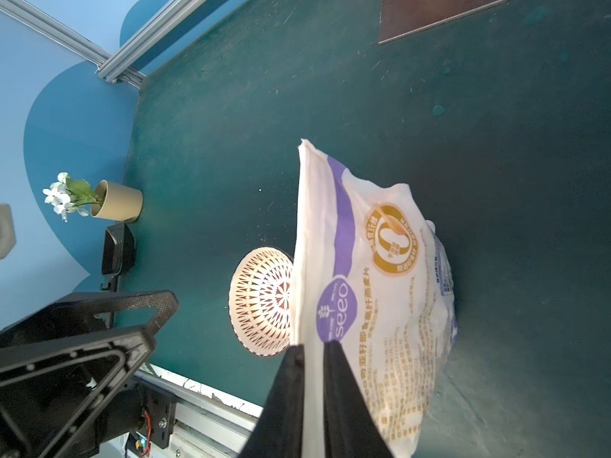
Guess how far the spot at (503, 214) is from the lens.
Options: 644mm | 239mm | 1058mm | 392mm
239mm
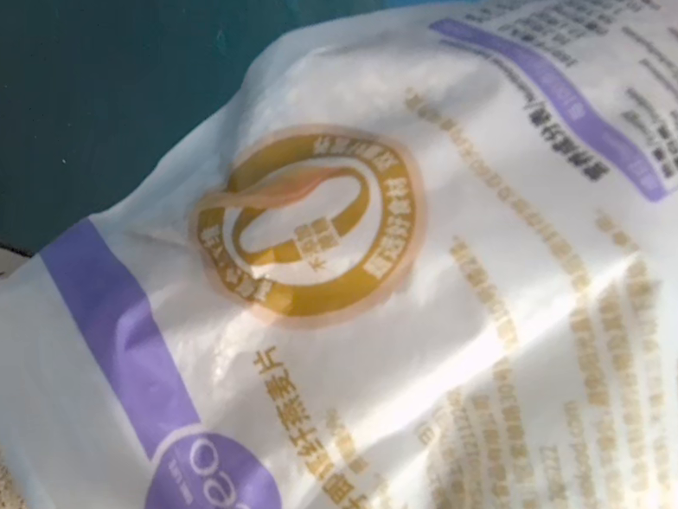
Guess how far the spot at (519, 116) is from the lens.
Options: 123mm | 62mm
123mm
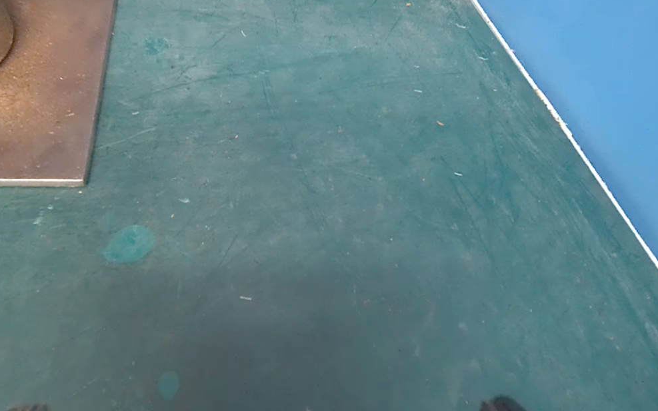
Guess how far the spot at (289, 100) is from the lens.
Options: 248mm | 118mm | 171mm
248mm
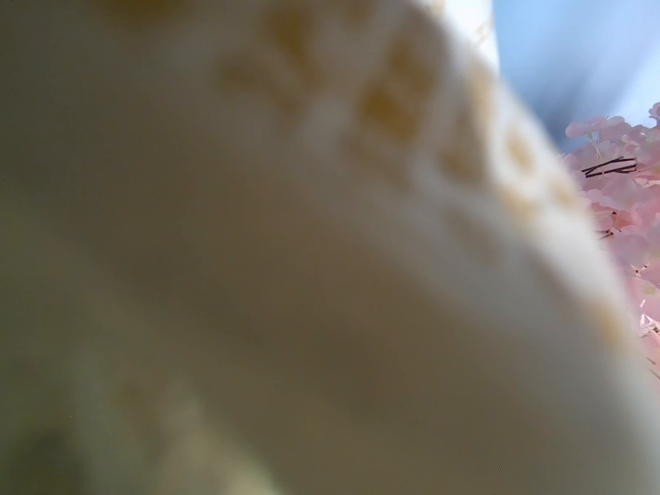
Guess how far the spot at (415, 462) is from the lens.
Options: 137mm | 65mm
65mm
